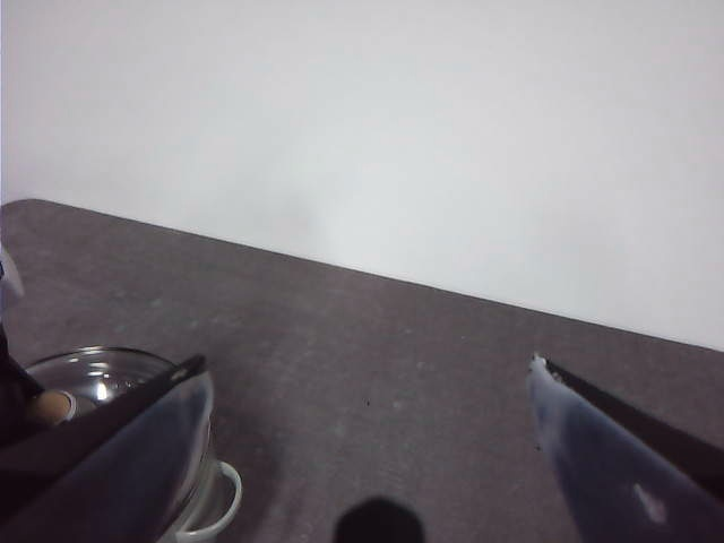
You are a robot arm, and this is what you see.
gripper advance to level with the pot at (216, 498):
23.4 cm
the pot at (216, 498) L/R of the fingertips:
left
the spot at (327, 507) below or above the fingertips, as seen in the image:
below
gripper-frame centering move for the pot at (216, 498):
left: 13.6 cm and down: 28.0 cm
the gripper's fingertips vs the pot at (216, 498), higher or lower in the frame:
higher
